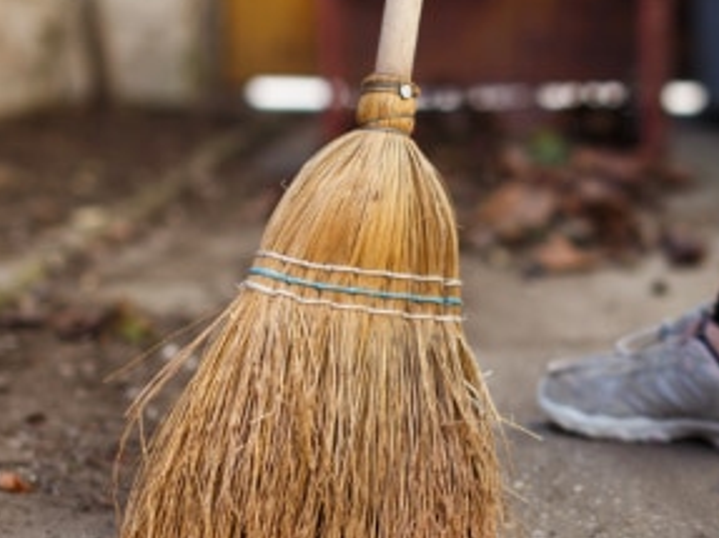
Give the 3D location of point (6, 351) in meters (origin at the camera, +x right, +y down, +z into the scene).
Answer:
(-0.63, 0.15, 2.64)

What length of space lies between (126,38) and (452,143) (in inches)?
67.4

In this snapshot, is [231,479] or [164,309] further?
[164,309]

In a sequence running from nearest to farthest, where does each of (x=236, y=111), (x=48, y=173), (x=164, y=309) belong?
(x=164, y=309)
(x=48, y=173)
(x=236, y=111)

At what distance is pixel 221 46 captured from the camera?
5.96 meters

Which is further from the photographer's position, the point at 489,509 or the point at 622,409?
the point at 622,409

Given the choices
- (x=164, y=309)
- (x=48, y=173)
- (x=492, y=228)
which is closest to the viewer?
(x=164, y=309)

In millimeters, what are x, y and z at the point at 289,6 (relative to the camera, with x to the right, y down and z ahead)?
(-282, -1062, 5922)

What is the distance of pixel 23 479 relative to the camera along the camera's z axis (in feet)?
6.57

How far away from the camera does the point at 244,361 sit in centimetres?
155

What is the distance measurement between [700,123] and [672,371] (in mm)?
3692

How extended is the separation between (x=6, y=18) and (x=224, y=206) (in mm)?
1400

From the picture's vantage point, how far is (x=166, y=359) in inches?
102

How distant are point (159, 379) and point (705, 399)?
84 centimetres

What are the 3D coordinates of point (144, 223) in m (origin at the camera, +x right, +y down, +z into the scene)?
(-0.57, -0.12, 3.87)

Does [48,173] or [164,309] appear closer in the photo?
[164,309]

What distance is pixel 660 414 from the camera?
81.7 inches

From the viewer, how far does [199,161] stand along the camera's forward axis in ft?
15.2

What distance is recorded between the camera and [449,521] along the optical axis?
1.53m

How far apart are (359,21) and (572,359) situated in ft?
7.62

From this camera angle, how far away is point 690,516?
1.82 m

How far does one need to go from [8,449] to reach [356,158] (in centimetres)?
83

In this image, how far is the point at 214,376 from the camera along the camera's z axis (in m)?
1.55
